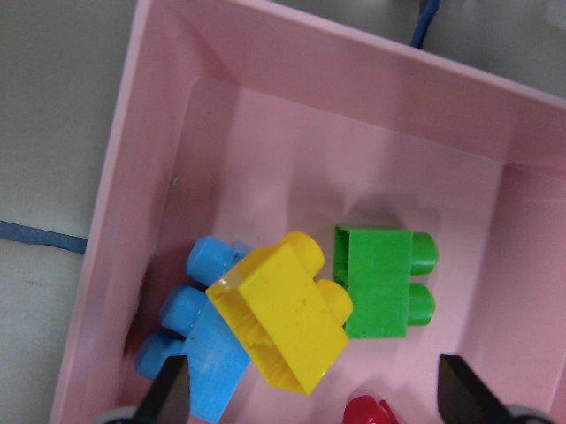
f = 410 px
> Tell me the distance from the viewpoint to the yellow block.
0.179 m
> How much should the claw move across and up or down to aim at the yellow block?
left 0.012 m, up 0.009 m
